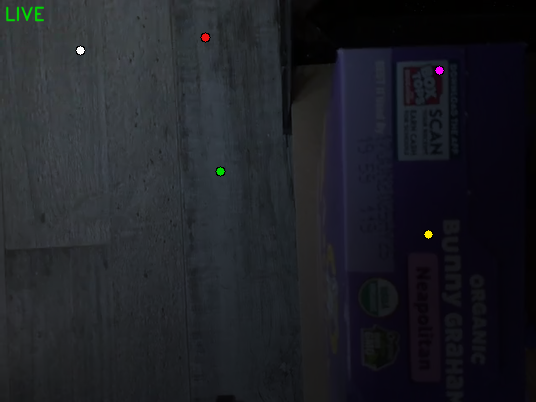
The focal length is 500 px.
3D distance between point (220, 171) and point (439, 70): 0.290 meters.
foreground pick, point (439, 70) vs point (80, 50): Point (439, 70).
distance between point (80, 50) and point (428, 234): 0.366 meters.
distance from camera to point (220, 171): 0.403 meters.
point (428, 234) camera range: 0.125 meters.
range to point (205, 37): 0.406 meters.
